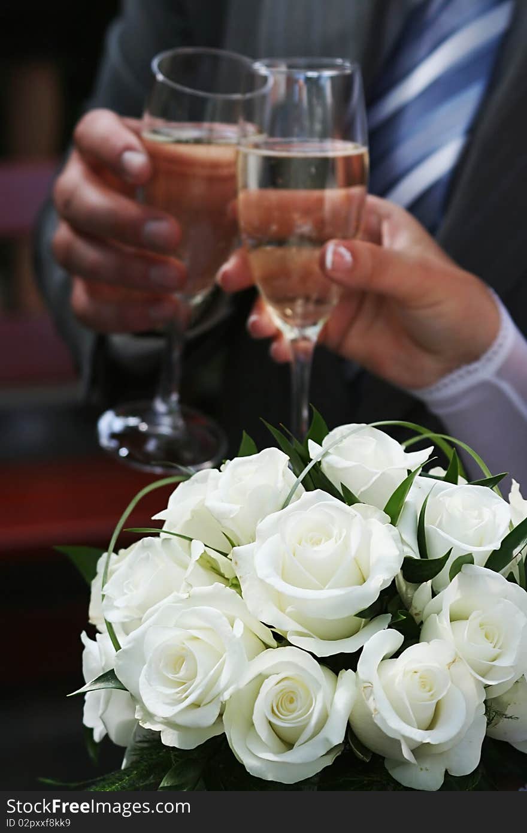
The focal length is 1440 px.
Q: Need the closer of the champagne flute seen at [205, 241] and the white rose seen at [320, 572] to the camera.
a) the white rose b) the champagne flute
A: a
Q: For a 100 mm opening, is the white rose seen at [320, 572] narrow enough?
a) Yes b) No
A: a
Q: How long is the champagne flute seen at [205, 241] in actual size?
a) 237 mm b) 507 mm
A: a
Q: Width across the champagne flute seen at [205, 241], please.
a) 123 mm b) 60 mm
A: b
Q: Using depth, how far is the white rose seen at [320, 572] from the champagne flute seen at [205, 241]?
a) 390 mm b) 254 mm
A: a
